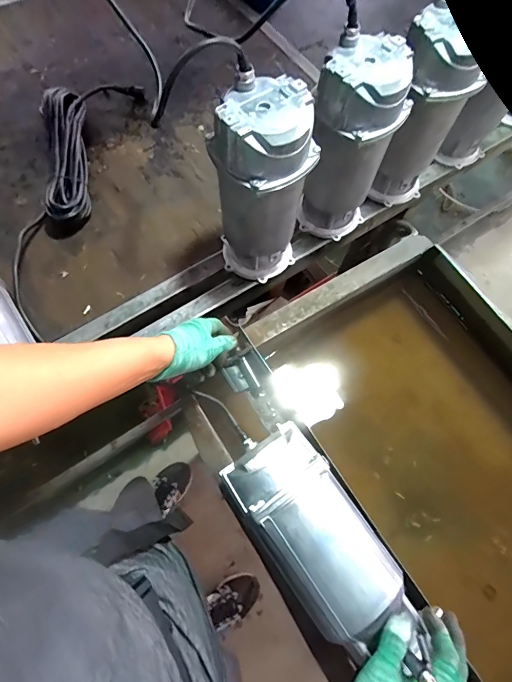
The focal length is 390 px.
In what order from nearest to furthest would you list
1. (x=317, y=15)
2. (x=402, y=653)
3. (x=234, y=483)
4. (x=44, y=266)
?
(x=402, y=653)
(x=234, y=483)
(x=44, y=266)
(x=317, y=15)

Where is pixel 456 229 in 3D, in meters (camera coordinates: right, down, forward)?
(0.815, -0.451, 1.576)

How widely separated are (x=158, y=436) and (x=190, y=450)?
123 millimetres

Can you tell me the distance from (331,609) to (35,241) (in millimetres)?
743

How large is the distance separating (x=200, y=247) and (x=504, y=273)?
159.4 centimetres

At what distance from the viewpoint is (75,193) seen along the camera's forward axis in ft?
2.34

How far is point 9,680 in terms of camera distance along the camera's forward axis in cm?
20.4

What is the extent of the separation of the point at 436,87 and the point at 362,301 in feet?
1.29

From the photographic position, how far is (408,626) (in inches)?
16.09

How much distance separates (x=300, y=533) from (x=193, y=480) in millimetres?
976

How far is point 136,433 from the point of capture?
121.6cm

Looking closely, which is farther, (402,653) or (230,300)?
(230,300)

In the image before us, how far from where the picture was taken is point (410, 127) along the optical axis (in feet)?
2.09

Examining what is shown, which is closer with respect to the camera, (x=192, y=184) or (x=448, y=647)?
(x=448, y=647)

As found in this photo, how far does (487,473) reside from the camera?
79.2cm

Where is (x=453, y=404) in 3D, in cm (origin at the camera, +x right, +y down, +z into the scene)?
(42.0, 13.5, 82.7)

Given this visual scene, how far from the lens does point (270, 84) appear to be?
1.577 ft

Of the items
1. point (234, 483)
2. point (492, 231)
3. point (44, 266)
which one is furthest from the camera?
point (492, 231)

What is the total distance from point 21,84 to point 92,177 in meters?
0.37

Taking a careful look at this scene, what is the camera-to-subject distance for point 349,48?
1.680 feet

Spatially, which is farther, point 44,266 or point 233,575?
point 233,575

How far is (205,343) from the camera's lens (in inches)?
20.92

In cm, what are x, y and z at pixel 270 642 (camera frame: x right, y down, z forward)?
(4.4, 93.6, 120.6)
